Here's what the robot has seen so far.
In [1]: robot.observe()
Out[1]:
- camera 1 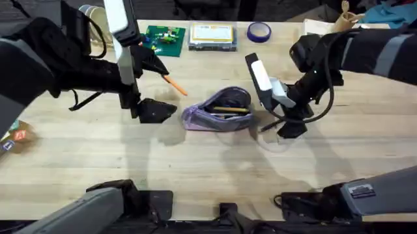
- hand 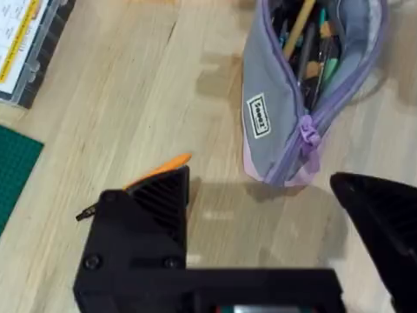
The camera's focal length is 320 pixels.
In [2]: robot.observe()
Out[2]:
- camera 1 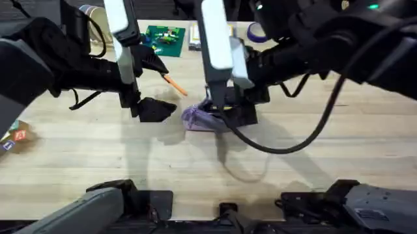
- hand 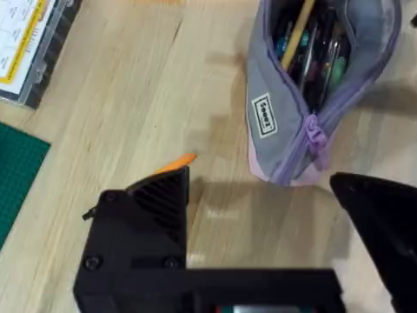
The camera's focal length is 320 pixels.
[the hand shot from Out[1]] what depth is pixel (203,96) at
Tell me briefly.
Measured from the camera, pixel (203,96) is 14.5 inches away.
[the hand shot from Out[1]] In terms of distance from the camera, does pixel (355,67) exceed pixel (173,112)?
No
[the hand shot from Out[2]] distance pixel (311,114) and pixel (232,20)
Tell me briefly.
As the crow flies, pixel (311,114) to pixel (232,20) is 7.3 inches.
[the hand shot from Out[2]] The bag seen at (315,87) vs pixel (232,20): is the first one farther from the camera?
No
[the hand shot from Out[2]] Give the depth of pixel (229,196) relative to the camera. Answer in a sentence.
The distance from the camera to pixel (229,196) comes out to 13.6 inches.
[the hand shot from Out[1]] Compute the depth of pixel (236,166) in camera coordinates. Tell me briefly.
In camera coordinates, pixel (236,166) has a depth of 13.9 inches.
